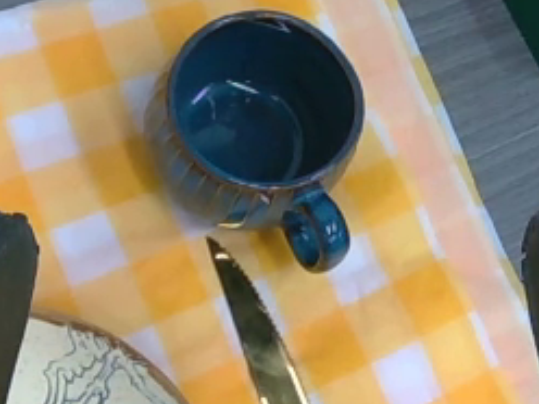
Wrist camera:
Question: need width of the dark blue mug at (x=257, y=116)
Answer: 76 mm

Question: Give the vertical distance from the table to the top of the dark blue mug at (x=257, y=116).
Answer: 64 mm

